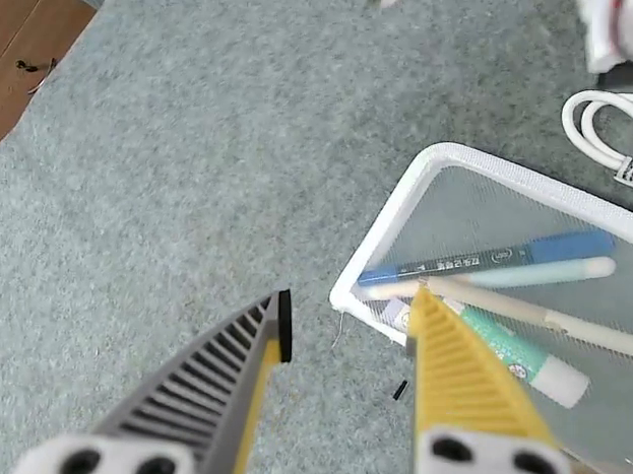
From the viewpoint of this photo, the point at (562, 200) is 0.26 m away.
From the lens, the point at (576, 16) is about 0.28 m away.
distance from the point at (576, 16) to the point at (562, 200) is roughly 0.12 m
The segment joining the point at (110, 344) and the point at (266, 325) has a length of 0.30 m.
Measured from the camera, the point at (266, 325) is 0.12 m away.
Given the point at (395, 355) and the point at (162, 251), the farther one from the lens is the point at (162, 251).
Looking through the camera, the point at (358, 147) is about 0.32 m away.
